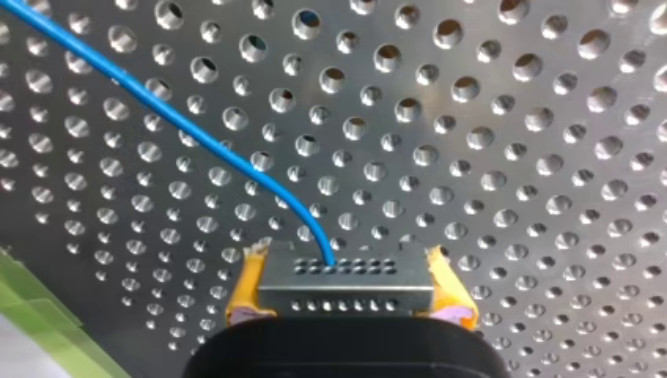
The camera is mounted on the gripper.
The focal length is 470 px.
the spot at pixel (633, 70) depth from viewpoint: 152 mm
farther from viewpoint the spot at pixel (589, 361) vs the spot at pixel (378, 63): the spot at pixel (589, 361)
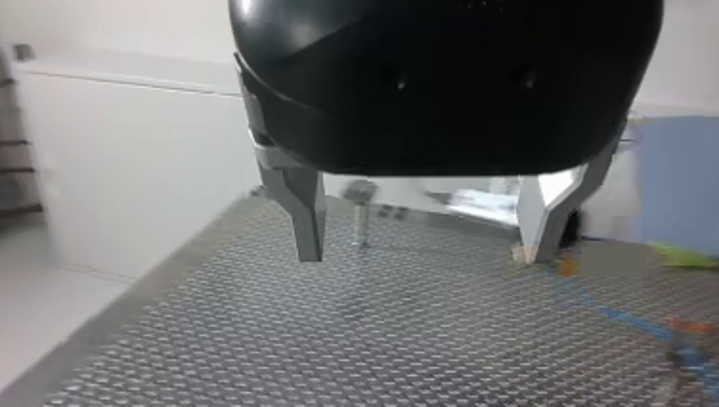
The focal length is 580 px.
the spot at pixel (127, 234) depth from viewpoint: 1902 mm
farther from viewpoint the spot at pixel (654, 192) vs the spot at pixel (117, 205): the spot at pixel (117, 205)
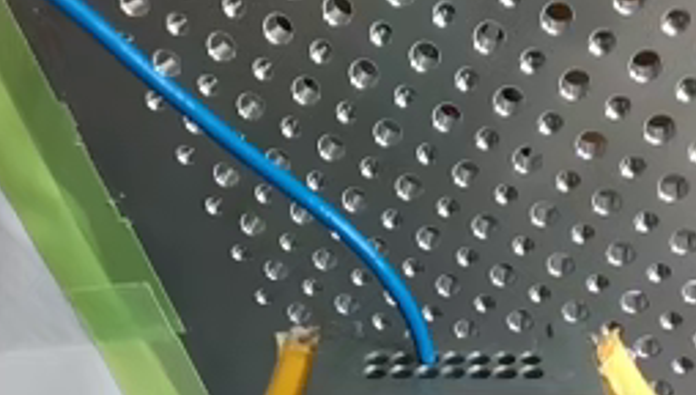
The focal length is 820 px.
the spot at pixel (384, 80) depth from viewpoint: 253 mm
farther from viewpoint the spot at pixel (656, 272) vs the spot at pixel (615, 39): the spot at pixel (656, 272)
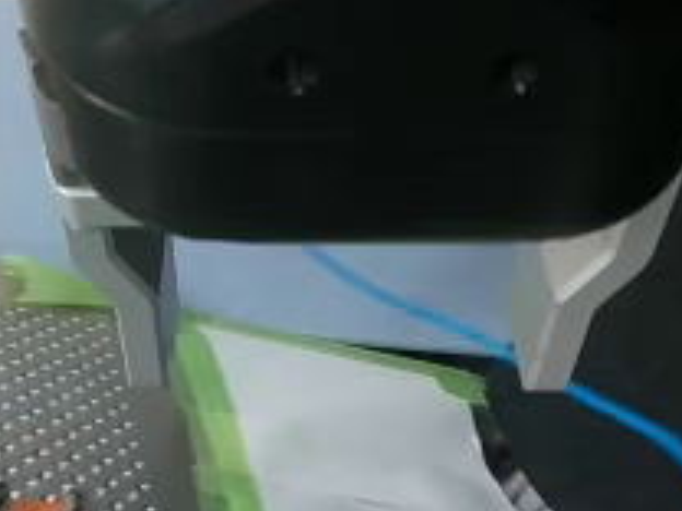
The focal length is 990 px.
the spot at pixel (63, 280) depth from viewpoint: 754 mm
farther from viewpoint the spot at pixel (463, 299) vs the spot at pixel (178, 335): the spot at pixel (463, 299)
